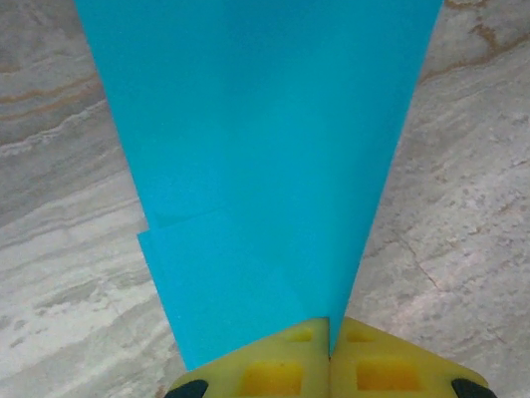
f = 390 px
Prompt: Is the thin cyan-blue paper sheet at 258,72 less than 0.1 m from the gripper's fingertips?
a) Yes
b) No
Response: a)

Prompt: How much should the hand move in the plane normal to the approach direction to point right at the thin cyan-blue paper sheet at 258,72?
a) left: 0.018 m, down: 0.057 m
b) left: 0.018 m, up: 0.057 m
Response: b)

